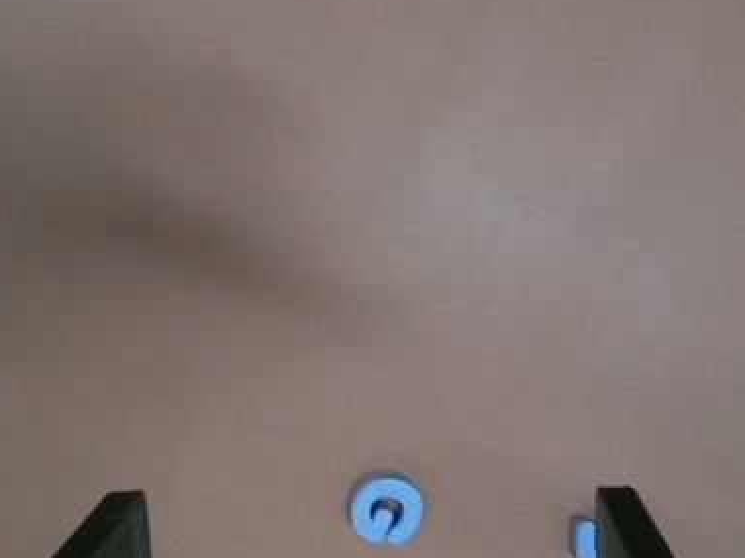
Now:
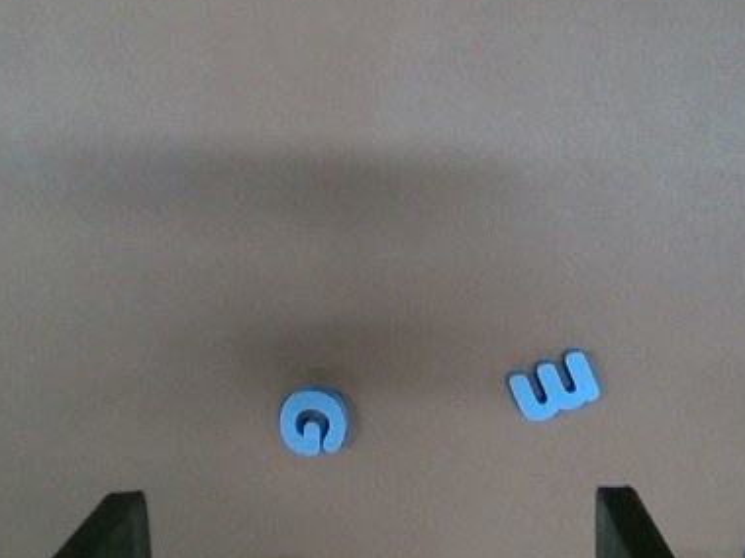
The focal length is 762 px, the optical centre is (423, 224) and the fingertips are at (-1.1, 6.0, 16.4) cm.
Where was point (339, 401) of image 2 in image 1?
[421, 497]
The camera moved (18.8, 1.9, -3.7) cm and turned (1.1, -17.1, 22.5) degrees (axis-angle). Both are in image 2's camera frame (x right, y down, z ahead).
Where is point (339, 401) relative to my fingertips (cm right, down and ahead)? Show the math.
Same point in image 1: (421, 497)
Lens distortion: small
Without the rotation = (421, 497) rotated by (-1.1, 17.1, -22.5) degrees = (769, 464)
Parallax in x = 769 - 339 = 430 px
Pixels from centre = 769 - 423 = 346 px
Depth = (focal length × move right - pixels from centre × move ahead) / parallax = (762 × 18.8 - 346 × (-3.7)) / 430 = (14325.6 - (-1280.2)) / 430 = 15605.8 / 430 = 36.3 cm
Right of the camera = (x - centre x) × depth / focal length = (339 - 423) × 36.3 / 762 = -4.0 cm
Down from the camera = (y - centre y) × depth / focal length = (401 - 224) × 36.3 / 762 = 8.4 cm
Offset = (right, down, depth) - fingertips = (-4.0, 8.4, 36.3) - (-1.1, 6.0, 16.4) = (-2.9, 2.4, 19.9) cm
Would closing now pinch that exact spot? no
